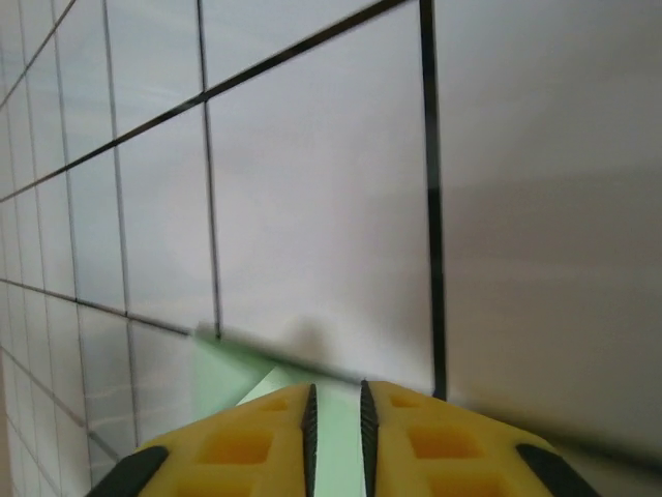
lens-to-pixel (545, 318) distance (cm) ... 8.2
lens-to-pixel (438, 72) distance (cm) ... 9.4
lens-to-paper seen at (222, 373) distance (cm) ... 16.8
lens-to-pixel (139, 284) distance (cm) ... 22.2
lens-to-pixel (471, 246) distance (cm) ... 9.2
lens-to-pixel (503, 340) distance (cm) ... 8.8
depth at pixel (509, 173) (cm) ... 8.5
